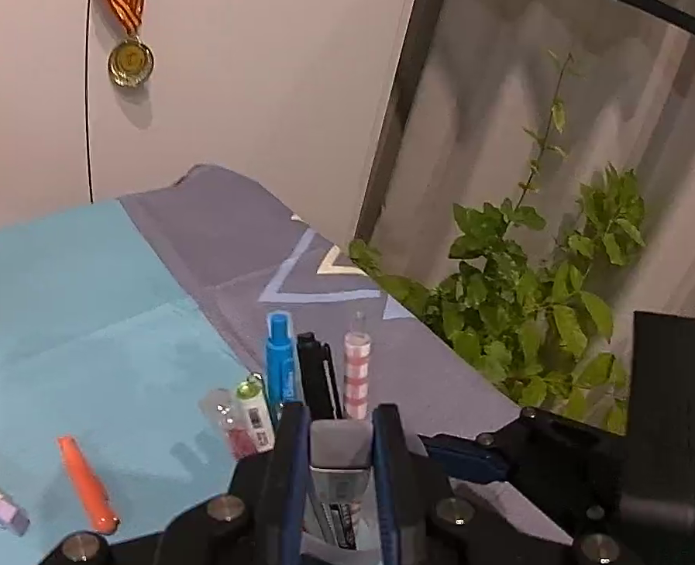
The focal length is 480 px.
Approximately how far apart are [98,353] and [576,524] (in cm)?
30.7

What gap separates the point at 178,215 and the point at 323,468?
1.312 feet

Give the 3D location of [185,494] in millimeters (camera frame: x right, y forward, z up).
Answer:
(-92, 238, -119)

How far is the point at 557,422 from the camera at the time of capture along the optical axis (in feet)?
0.636

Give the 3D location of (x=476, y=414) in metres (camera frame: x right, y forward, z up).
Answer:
(0.095, 0.331, -0.096)

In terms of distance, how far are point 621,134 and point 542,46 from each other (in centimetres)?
18.9

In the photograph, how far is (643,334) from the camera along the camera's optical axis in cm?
11.2

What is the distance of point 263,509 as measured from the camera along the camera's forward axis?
75 millimetres

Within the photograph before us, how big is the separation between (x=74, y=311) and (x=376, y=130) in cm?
69.0

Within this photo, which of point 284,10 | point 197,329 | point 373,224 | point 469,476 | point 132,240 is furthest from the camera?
point 373,224

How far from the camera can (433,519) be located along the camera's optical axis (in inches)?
2.83

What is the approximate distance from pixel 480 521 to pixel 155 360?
28.5 cm

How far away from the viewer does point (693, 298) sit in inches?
24.13

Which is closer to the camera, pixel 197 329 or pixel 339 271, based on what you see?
pixel 197 329

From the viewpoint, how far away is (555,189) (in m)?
0.695

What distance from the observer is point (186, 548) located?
62mm

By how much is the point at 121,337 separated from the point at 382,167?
0.740 m

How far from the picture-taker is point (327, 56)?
0.706 m

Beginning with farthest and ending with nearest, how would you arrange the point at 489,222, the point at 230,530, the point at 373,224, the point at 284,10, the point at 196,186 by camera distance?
the point at 373,224, the point at 284,10, the point at 489,222, the point at 196,186, the point at 230,530

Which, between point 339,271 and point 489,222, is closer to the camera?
point 339,271

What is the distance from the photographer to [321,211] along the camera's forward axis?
3.016 feet

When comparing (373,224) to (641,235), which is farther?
(373,224)

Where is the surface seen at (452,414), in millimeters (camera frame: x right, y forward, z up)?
(75, 326, -94)
